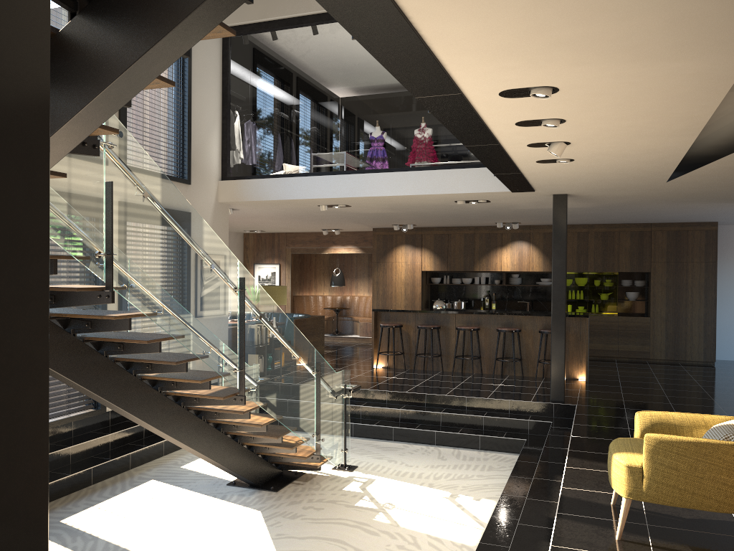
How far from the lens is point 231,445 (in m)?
5.94

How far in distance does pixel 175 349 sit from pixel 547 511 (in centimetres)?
359

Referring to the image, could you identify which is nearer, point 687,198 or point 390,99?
point 687,198

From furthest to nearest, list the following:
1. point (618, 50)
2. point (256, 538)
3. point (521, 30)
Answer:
point (256, 538) > point (618, 50) > point (521, 30)

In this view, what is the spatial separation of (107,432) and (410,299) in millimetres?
7996

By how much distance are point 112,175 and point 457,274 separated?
445 inches

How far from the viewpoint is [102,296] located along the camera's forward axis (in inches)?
145

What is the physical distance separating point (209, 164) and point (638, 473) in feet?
24.0

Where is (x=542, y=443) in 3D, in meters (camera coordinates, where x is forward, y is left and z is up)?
(7.54, -2.08, -1.89)

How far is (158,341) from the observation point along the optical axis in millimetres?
4174

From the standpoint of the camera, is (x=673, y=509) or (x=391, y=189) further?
(x=391, y=189)

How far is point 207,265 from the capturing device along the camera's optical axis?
4663 mm

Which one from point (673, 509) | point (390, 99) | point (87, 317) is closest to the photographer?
point (87, 317)

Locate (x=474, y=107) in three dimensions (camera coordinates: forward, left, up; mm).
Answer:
(4082, -693, 1135)

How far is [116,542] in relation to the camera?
16.7 ft

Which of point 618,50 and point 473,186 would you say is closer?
point 618,50

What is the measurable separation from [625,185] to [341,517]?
16.1 ft

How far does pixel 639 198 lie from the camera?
8.60m

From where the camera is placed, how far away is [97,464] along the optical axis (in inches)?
258

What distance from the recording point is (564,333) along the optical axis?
8236mm

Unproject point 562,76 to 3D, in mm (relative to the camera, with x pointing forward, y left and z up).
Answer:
(3441, -1057, 1124)

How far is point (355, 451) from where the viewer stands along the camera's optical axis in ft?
25.6

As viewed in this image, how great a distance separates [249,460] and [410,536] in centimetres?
184
